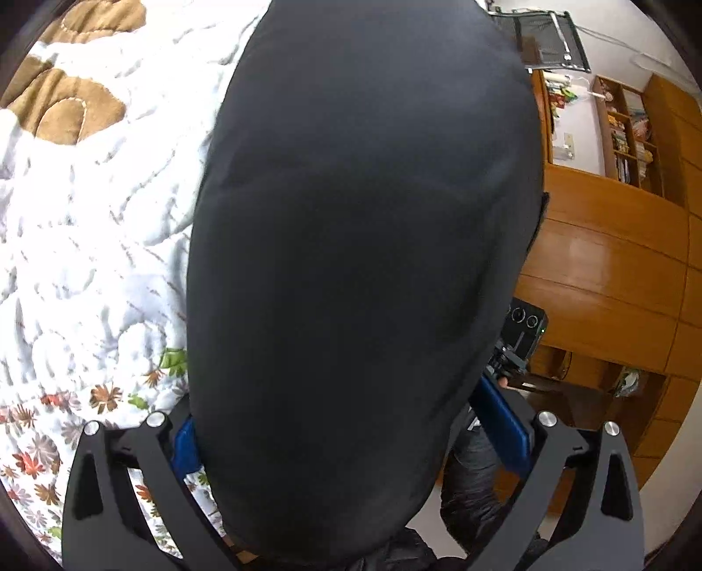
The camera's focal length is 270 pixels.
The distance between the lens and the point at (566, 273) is 144 centimetres.
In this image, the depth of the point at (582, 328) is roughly 140 centimetres.
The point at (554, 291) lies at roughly 151 centimetres from the camera.
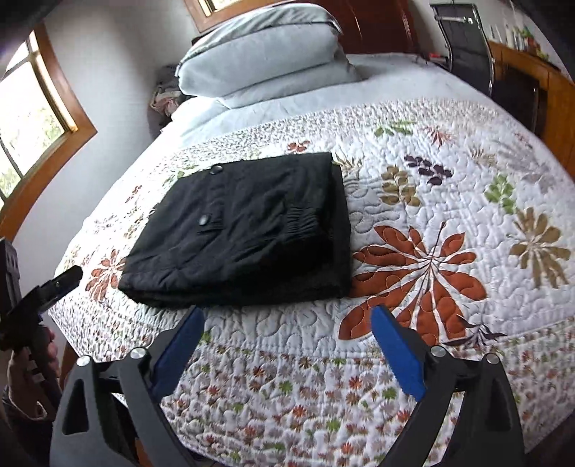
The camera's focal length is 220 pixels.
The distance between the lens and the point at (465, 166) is 27 centimetres.
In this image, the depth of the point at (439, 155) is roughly 31 centimetres.
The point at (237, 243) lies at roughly 23 centimetres from the camera.
